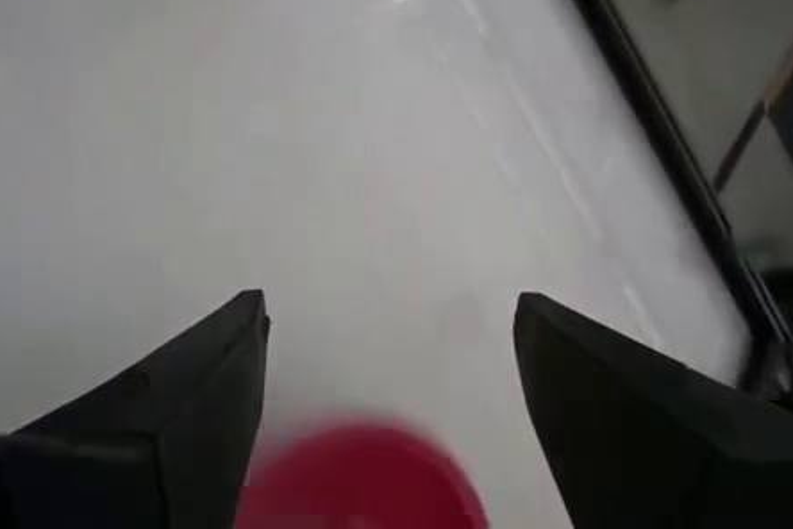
how far left right up down to get on the magenta-pink bowl at (x=363, y=476)
Answer: Left 0.1 centimeters, down 12.6 centimeters.
How far should I advance the hand so its fingertips are level with the magenta-pink bowl at (x=363, y=476)?
Answer: 8.5 centimeters.
